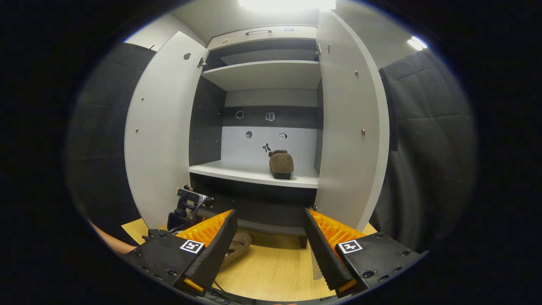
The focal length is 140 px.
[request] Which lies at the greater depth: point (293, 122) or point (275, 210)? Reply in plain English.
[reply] The more distant is point (293, 122).
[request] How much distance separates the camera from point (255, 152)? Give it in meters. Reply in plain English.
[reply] I'd say 0.678m.
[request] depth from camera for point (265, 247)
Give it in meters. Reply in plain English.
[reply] Depth: 0.392m.
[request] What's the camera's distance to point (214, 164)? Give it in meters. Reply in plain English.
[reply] Estimated at 0.572m.
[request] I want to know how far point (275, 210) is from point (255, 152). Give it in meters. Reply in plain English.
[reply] roughly 0.325m
